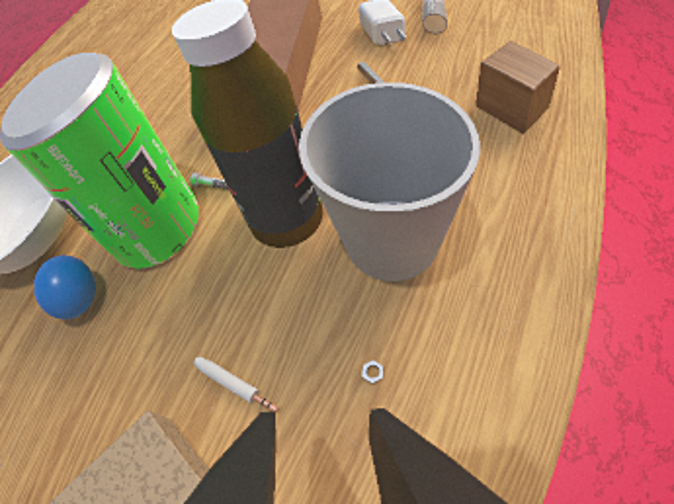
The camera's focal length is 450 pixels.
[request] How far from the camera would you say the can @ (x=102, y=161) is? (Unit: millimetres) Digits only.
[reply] 183
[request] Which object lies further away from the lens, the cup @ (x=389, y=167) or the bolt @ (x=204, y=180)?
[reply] bolt
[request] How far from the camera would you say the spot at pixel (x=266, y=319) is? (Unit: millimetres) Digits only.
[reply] 233
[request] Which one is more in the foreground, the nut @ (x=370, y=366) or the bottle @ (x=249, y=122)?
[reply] bottle
